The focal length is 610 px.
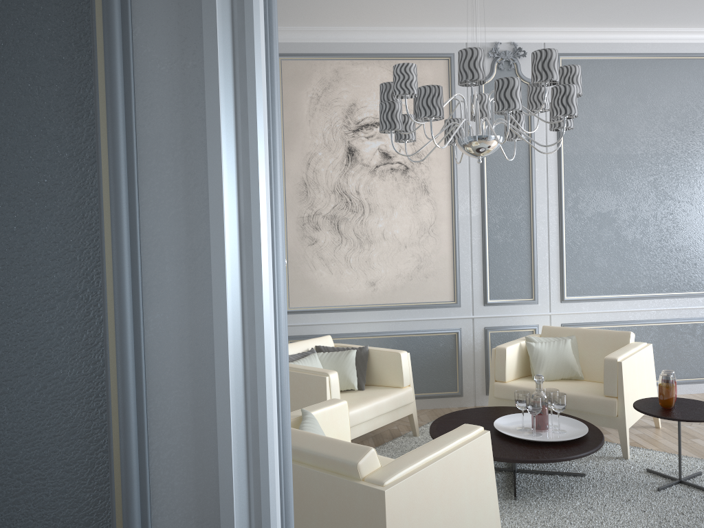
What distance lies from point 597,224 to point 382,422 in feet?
7.46

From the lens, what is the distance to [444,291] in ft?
14.6

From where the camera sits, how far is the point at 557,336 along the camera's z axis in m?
4.15

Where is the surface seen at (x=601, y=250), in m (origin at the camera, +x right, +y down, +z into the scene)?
(1.87, -0.02, 4.56)

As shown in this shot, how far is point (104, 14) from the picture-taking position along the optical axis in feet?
2.22

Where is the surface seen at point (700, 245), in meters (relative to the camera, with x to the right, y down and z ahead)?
(2.65, -0.06, 4.64)

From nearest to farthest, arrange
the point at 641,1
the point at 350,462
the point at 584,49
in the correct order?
the point at 350,462 → the point at 641,1 → the point at 584,49

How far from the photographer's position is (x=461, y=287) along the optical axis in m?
4.46

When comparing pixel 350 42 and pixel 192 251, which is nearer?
pixel 192 251

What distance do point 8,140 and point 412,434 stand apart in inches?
139

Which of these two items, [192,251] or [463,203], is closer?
[192,251]

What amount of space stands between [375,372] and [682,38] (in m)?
3.40

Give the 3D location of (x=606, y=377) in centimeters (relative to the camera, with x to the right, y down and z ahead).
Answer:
(143, 70, 342)

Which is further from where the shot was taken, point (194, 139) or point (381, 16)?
point (381, 16)

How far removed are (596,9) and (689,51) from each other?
1.06 metres

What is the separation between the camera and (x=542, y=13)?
4113 mm

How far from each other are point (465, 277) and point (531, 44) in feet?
5.83

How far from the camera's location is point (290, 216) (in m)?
4.33

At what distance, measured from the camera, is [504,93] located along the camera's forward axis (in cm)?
257

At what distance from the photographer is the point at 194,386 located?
71 cm

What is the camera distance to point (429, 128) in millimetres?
4417

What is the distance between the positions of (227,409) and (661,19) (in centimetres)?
466

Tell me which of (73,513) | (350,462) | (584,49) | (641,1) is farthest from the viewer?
(584,49)
